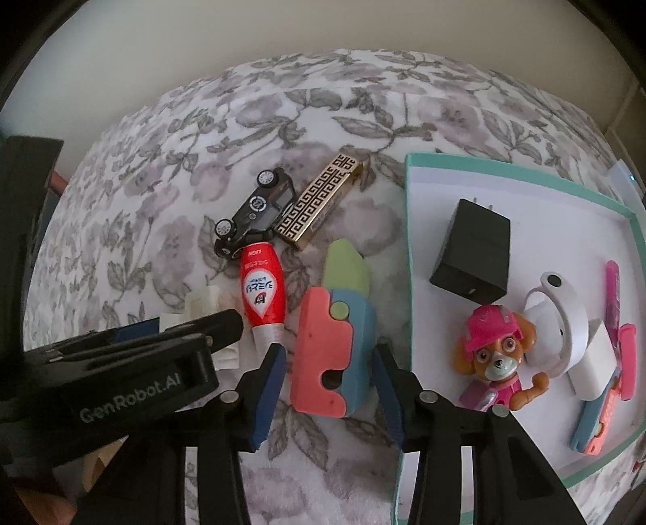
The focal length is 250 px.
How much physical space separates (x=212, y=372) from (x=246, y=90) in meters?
0.36

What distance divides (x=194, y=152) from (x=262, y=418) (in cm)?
28.1

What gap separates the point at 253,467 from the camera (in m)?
0.13

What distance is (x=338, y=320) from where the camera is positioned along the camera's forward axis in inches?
5.06

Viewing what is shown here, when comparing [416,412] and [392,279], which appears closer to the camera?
[416,412]

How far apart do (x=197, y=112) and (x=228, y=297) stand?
0.31 meters

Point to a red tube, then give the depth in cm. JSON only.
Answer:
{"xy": [263, 291], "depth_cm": 14.3}

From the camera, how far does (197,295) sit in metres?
0.14

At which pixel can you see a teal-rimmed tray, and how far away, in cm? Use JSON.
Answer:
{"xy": [431, 323], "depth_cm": 13.6}

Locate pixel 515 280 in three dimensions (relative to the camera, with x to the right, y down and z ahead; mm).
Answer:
(126, -3, 132)

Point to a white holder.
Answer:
(565, 323)

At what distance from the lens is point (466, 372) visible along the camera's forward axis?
0.11m

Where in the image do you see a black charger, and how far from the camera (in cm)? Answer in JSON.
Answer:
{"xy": [470, 250], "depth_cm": 11.6}

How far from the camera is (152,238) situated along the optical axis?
0.20 meters

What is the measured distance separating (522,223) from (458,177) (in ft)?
0.20

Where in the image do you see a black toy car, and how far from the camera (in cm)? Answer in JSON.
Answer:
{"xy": [254, 214], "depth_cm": 14.9}

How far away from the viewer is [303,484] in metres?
0.12

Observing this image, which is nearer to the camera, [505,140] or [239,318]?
[239,318]

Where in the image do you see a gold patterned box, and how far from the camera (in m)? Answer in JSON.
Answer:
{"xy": [319, 206], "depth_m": 0.158}

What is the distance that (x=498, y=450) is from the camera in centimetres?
4.6

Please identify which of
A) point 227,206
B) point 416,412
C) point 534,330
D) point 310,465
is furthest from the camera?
point 227,206

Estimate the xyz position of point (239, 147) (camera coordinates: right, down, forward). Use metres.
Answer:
(-0.089, -0.138, 0.211)

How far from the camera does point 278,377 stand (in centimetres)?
10.1
